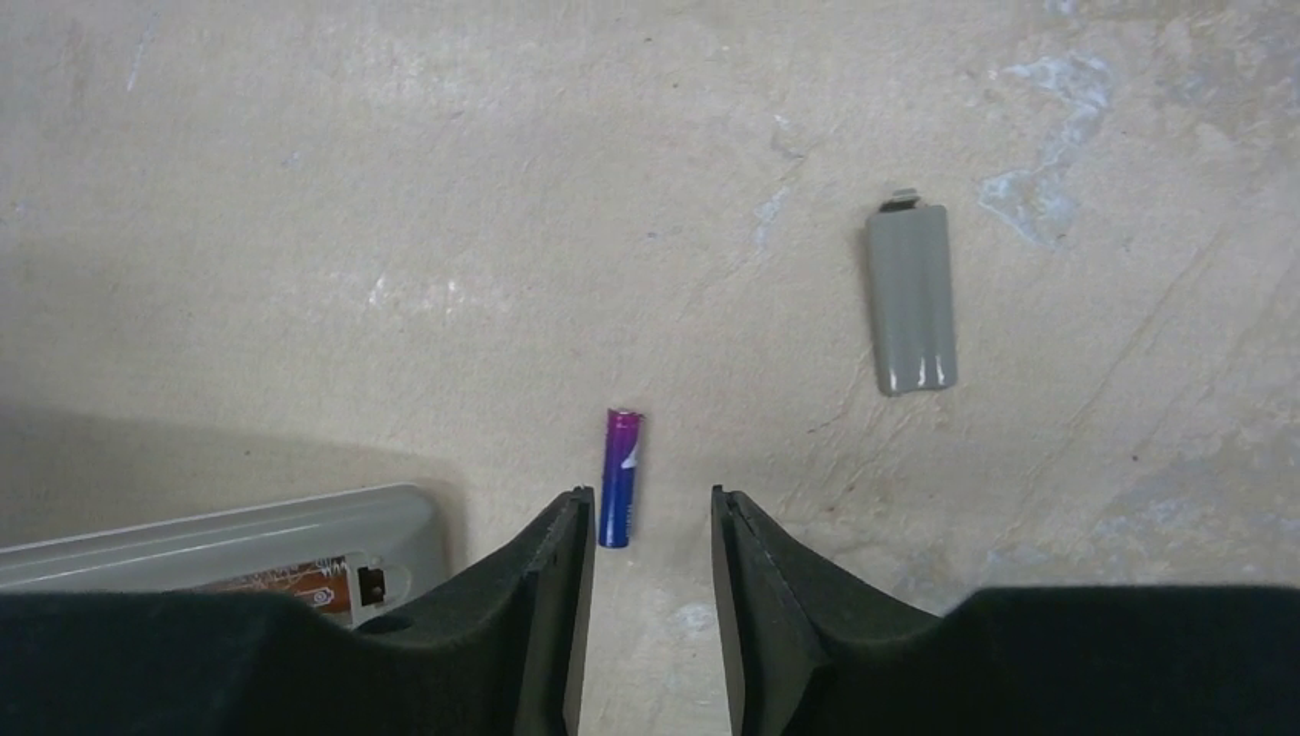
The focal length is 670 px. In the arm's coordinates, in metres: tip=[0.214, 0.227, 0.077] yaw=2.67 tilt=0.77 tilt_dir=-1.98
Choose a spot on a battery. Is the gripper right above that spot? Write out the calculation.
Battery: at (624, 420)
Spot straight below the gripper: (668, 450)
Error right in the picture ≈ -0.013 m
Error up in the picture ≈ 0.010 m
Picture right, in the arm's axes = (cos(yaw), sin(yaw)) = (cos(2.67), sin(2.67)) = (-0.891, 0.454)
Picture up, in the arm's axes = (-sin(yaw), cos(yaw)) = (-0.454, -0.891)
Move = error right × picture right + error up × picture up = -0.013 × (-0.891, 0.454) + 0.010 × (-0.454, -0.891) = (0.007, -0.015) m
New position = tip + move = (0.214, 0.227) + (0.007, -0.015) = (0.221, 0.212) m
Length of the move = √(0.007² + (-0.015)²) = 0.017 m
Lined up (within 0.02 m)? 0.017 < 0.02, so yes
